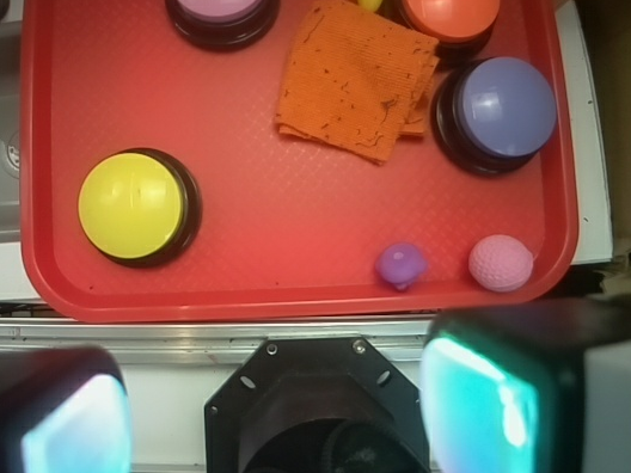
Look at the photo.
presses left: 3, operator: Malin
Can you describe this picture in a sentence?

A red tray holds several round push buttons, a folded cloth and a few small objects, with parts of a gripper at the bottom of the view.

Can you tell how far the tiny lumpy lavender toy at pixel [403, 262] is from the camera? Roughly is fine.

~11in

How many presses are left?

3 presses

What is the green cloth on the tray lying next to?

The cloth is orange, not green; it's beside some buttons.

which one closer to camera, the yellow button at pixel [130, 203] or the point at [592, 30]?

the yellow button at pixel [130, 203]

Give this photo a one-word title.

Buttons

